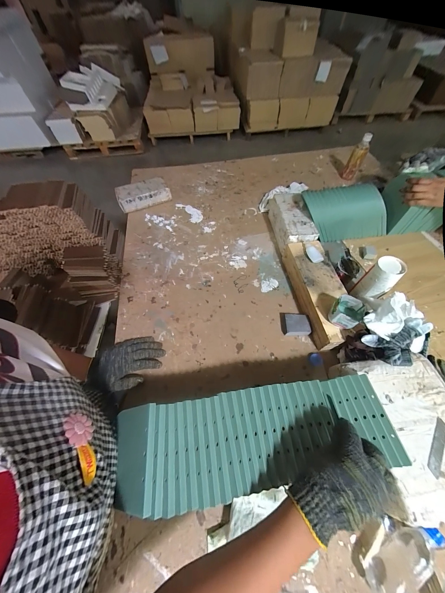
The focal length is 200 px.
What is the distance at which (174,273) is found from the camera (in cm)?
68.9

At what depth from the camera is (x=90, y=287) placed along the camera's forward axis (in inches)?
56.95

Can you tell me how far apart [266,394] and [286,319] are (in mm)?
253

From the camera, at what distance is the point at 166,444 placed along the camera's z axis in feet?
1.097

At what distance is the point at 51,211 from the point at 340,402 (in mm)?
1702

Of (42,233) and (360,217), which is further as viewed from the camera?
(42,233)

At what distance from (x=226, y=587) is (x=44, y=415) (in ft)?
0.930

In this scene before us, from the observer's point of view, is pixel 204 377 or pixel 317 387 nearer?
pixel 317 387

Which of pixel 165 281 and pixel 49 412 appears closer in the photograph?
pixel 49 412

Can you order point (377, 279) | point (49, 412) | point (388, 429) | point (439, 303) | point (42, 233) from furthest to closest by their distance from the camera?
point (42, 233) > point (439, 303) > point (377, 279) > point (388, 429) > point (49, 412)

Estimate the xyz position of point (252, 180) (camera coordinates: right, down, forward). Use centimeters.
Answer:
(13.9, -54.3, 94.0)

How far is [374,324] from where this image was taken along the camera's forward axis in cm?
44.6

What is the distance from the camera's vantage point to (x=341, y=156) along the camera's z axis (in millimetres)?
999

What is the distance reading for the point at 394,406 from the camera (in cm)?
40.5

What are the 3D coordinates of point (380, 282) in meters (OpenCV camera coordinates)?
(0.396, -0.035, 0.503)

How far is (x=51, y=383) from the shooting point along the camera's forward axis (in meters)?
0.255

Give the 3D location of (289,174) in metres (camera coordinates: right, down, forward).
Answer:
(0.309, -0.558, 0.922)

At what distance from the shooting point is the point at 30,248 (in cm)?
143.3

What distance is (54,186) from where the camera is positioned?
4.489ft

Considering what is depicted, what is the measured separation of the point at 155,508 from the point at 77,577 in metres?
0.136

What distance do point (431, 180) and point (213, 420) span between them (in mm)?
897

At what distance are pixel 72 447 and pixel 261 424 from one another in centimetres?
27.8

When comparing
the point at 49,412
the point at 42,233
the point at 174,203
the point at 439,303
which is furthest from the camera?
the point at 42,233
